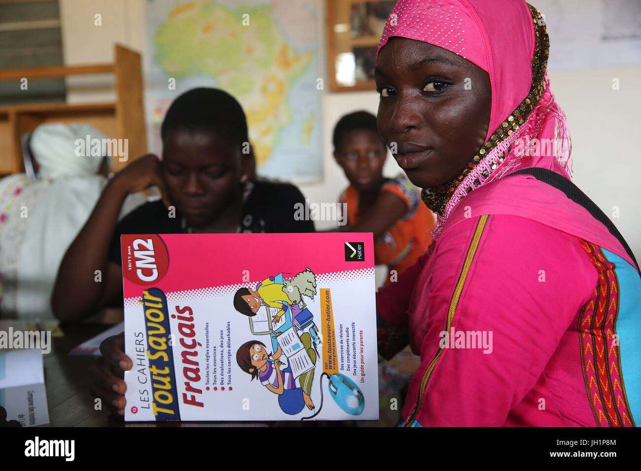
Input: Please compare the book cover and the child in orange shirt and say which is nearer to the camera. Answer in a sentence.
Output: Looking at the book cover and the child in orange shirt, the camera sits closer to the book cover.
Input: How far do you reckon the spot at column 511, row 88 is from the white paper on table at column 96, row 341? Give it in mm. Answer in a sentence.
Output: A straight line from the spot at column 511, row 88 to the white paper on table at column 96, row 341 would be 725 mm long.
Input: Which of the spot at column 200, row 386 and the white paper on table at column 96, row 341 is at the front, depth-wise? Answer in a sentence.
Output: Of the spot at column 200, row 386 and the white paper on table at column 96, row 341, the camera is closer to the spot at column 200, row 386.
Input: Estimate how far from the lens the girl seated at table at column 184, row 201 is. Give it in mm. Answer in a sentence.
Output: The picture puts the girl seated at table at column 184, row 201 at a depth of 1123 mm.
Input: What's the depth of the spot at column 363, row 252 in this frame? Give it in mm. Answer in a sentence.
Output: The depth at the spot at column 363, row 252 is 653 mm.
